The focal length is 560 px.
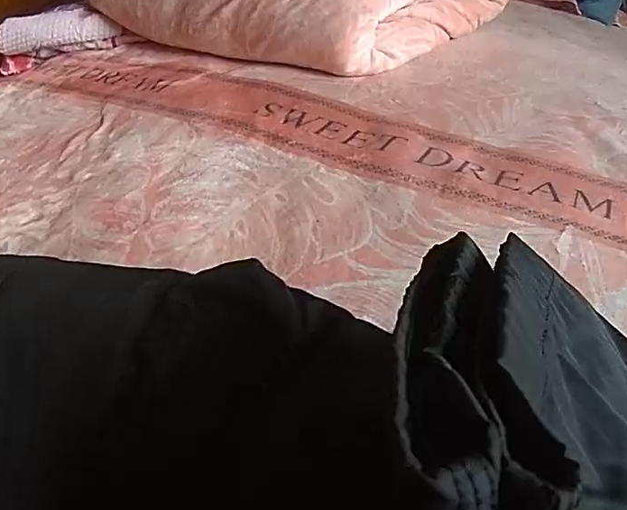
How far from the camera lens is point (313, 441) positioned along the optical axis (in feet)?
0.86

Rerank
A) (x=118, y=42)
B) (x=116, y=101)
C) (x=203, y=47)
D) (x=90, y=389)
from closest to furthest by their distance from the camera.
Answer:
1. (x=90, y=389)
2. (x=116, y=101)
3. (x=203, y=47)
4. (x=118, y=42)

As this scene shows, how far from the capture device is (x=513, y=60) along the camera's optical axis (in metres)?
0.84

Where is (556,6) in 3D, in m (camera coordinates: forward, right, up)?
(1.245, 0.565, 0.673)

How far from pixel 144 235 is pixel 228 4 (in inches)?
17.98

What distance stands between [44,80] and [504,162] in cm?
74.8

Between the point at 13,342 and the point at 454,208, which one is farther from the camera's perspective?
the point at 454,208

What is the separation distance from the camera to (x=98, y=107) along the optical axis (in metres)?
0.71

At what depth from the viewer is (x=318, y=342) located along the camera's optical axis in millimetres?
314

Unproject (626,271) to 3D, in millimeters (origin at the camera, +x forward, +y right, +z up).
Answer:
(409, 256, -6)

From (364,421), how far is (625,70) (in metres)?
0.92

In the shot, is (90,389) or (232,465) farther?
(90,389)

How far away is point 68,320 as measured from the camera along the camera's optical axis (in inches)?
13.52

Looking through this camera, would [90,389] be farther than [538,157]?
No

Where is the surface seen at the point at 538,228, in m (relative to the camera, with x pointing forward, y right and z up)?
(0.456, 0.192, 0.027)

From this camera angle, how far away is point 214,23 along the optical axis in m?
0.79

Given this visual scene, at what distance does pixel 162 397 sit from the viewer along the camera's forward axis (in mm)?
289

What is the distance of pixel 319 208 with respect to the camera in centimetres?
49.1

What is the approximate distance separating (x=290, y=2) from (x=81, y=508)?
2.230ft

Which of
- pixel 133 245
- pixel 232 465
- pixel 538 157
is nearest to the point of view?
pixel 232 465

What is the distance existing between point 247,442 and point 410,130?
0.44 meters

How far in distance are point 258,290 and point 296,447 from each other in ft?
0.34

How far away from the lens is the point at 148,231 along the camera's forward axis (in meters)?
0.48
